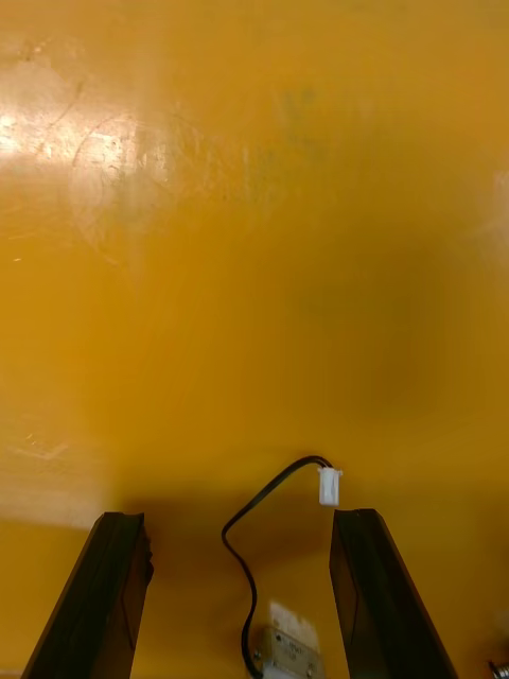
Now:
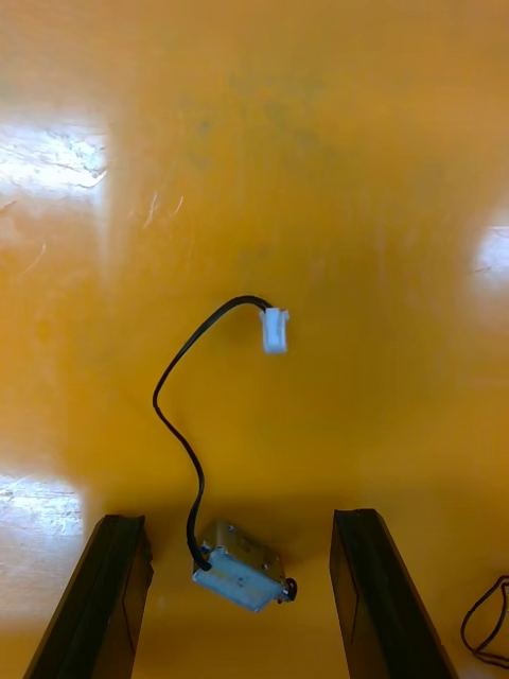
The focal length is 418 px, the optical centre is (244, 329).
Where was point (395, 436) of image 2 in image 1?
[452, 313]
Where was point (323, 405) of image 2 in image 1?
[374, 274]
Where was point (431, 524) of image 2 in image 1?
[491, 419]
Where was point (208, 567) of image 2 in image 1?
moved
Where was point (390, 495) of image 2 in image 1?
[447, 383]
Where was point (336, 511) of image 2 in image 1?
on the gripper
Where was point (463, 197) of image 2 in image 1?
out of view
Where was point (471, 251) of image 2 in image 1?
out of view
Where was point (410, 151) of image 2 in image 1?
out of view
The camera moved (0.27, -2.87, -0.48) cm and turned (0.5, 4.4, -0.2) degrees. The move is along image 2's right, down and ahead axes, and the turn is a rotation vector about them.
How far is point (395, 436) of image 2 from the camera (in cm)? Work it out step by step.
Match in image 1: (452, 313)
Lens distortion: small
Without the rotation = (452, 313) rotated by (-0.5, -4.4, 0.2) degrees = (413, 318)
Disparity in y = 318 - 436 = -118 px
Pixels from centre = 318 - 329 = -11 px
Depth = (focal length · move down - pixels from centre · move ahead) / disparity = (418 · (-2.87) - (-11) · (-0.48)) / (-118) = (-1199.66 - 5.28) / (-118) = -1204.94 / (-118) = 10.2 cm
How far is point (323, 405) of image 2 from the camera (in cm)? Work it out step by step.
Match in image 1: (374, 274)
Lens distortion: small
Without the rotation = (374, 274) rotated by (-0.5, -4.4, 0.2) degrees = (340, 279)
Disparity in y = 279 - 405 = -126 px
Pixels from centre = 279 - 329 = -50 px
Depth = (focal length · move down - pixels from centre · move ahead) / disparity = (418 · (-2.87) - (-50) · (-0.48)) / (-126) = (-1199.66 - 24) / (-126) = -1223.66 / (-126) = 9.7 cm
